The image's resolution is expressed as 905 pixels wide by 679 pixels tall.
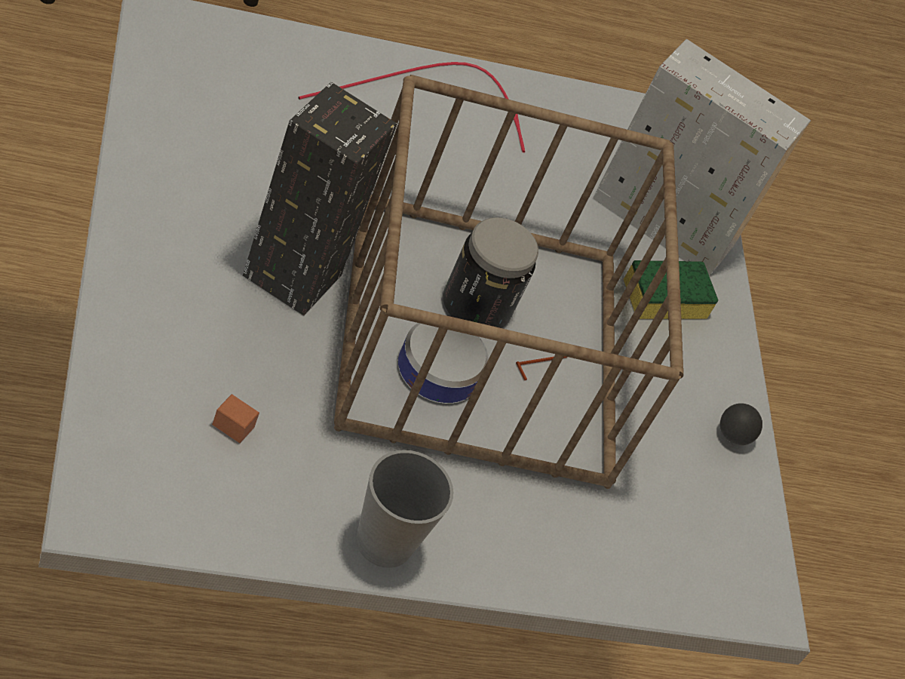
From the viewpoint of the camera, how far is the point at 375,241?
167.6cm

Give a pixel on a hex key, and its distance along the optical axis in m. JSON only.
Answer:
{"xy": [531, 362], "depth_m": 1.780}

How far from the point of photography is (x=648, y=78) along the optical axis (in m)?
3.510

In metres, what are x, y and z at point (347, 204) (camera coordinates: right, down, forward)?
(-0.097, -0.125, 1.626)

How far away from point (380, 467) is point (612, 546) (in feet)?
0.860

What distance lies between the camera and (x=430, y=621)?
8.499 ft

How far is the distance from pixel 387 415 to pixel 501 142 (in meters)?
0.304

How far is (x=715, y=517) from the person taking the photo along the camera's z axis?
172.7cm

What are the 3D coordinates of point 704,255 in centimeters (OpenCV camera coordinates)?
(27.4, -9.2, 191.9)

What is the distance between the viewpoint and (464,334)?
5.689 feet

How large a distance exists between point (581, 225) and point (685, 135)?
16.1 centimetres

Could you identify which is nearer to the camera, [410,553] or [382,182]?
[410,553]

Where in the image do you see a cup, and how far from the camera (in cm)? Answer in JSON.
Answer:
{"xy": [406, 498], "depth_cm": 159.0}

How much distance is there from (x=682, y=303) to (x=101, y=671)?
1023 millimetres

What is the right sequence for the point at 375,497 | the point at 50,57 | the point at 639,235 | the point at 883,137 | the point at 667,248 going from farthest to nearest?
1. the point at 883,137
2. the point at 50,57
3. the point at 639,235
4. the point at 667,248
5. the point at 375,497

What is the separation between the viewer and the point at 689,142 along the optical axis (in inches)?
72.50

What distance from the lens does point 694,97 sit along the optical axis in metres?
1.805

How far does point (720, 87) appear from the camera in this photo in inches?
71.35

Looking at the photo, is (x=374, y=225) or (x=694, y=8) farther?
(x=694, y=8)
